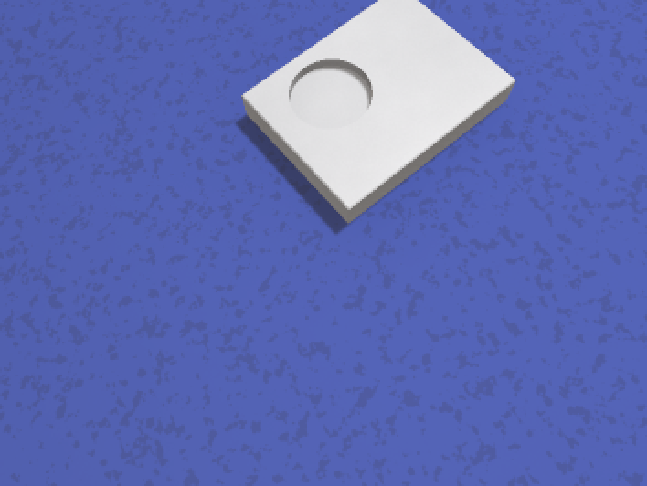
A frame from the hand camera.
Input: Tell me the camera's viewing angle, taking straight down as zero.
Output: 22°
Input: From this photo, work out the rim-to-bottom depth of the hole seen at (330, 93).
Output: 4 mm
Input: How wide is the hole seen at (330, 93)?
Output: 30 mm
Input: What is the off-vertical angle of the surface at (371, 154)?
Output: 90°
